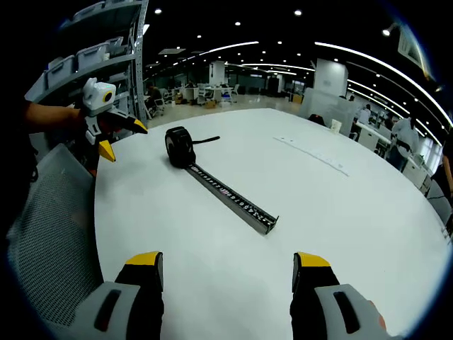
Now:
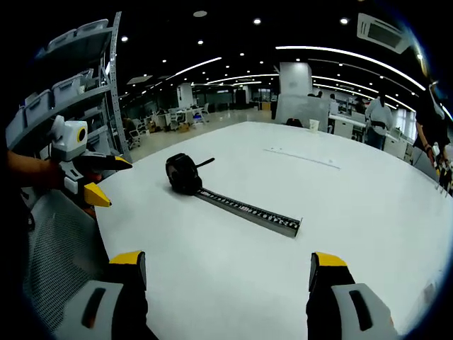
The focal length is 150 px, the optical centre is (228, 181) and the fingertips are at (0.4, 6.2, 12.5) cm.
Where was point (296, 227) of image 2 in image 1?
[270, 224]
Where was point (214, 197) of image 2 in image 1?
[201, 174]
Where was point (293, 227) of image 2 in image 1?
[266, 223]
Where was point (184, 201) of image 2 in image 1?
[174, 173]
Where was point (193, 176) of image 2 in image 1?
[187, 151]
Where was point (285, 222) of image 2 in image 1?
[260, 215]
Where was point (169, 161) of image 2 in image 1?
[168, 132]
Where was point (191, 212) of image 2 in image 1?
[177, 184]
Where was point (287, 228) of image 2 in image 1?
[259, 222]
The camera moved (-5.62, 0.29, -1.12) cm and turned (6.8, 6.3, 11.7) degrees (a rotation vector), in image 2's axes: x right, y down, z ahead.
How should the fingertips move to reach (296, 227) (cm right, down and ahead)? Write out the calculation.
In image 1: (270, 224)
Lens distortion: too large to triangulate
Estimated depth ~ 21.1 cm
Right of the camera ~ 10.7 cm
Down from the camera ~ 7.3 cm
From the fingertips = (right, down, depth) - fingertips = (10.7, 7.3, 21.1) - (0.4, 6.2, 12.5) = (10.3, 1.1, 8.6) cm
Between the fingers? no
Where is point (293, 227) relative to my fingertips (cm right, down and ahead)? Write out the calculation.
In image 1: (266, 223)
Lens distortion: too large to triangulate
Estimated depth ~ 21.2 cm
Right of the camera ~ 10.1 cm
Down from the camera ~ 7.2 cm
From the fingertips = (right, down, depth) - fingertips = (10.1, 7.2, 21.2) - (0.4, 6.2, 12.5) = (9.7, 1.0, 8.7) cm
Between the fingers? no
